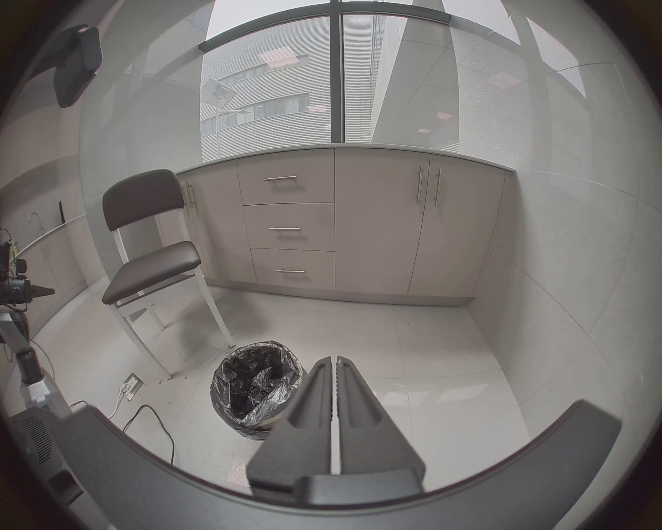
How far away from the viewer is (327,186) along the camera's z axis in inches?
27.39

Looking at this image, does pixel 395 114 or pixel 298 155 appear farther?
pixel 395 114

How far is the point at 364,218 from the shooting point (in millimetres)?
735

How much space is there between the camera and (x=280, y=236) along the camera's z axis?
0.835m

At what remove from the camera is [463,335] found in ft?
2.432

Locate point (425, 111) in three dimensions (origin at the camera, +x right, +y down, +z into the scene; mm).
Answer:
(608, -983, 841)

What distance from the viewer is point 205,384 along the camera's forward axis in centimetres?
53.3

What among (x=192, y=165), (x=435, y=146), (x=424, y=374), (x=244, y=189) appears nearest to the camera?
(x=424, y=374)

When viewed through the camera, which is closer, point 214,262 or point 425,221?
point 425,221

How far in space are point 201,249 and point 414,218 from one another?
3.883 feet

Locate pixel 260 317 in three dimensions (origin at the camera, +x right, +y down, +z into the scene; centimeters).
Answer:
(-38.1, 28.0, 90.5)

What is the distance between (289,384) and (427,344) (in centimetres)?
65.8

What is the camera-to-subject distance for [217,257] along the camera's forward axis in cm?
95.9

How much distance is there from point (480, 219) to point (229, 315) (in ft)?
4.442

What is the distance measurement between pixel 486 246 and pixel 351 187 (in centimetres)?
70.0

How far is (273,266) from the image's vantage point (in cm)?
92.4

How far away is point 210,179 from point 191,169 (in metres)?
0.149

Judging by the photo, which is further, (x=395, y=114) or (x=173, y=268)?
(x=395, y=114)

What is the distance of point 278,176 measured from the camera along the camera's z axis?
2.304ft

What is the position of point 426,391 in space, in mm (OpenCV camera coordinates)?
(354, 468, 527)

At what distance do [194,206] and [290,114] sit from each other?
91.3cm

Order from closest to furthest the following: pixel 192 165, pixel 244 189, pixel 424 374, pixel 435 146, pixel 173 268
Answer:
1. pixel 173 268
2. pixel 424 374
3. pixel 244 189
4. pixel 435 146
5. pixel 192 165

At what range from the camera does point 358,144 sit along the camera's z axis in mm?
602
